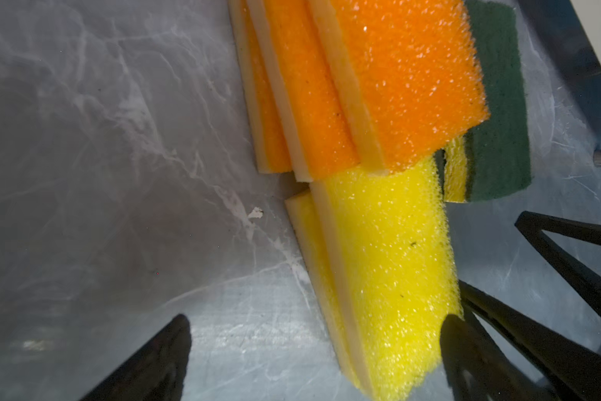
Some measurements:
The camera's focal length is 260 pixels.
Relative to the TCP, is the green-topped sponge at pixel column 486, row 168 off to the right? Reply YES or NO.
Answer:
YES
How far is it from the fingertips to the yellow sponge at pixel column 384, row 220?
Answer:
57 mm
Question for the scene: gripper goes 100 mm ahead in its facing direction — is the green-topped sponge at pixel column 486, row 168 still beyond it? Reply YES or NO.
Answer:
NO
